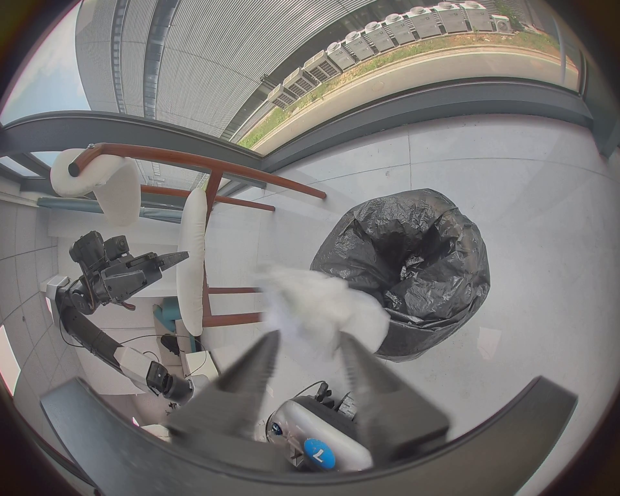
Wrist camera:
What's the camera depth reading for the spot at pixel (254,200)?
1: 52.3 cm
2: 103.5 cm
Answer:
2: 103.5 cm
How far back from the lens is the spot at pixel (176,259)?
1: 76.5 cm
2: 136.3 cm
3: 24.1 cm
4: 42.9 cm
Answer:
3: 24.1 cm
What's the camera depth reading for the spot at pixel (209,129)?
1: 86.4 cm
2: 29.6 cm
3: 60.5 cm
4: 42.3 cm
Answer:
3: 60.5 cm
